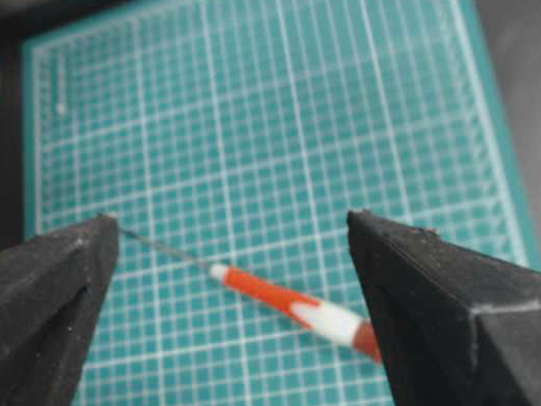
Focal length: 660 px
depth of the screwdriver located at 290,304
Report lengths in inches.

13.7 in

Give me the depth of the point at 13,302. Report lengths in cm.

9.2 cm

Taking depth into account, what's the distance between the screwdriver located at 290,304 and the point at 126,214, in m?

0.129 m

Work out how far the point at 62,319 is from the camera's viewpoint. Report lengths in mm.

130 mm

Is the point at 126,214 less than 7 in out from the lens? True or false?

false

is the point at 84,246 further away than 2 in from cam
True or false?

true

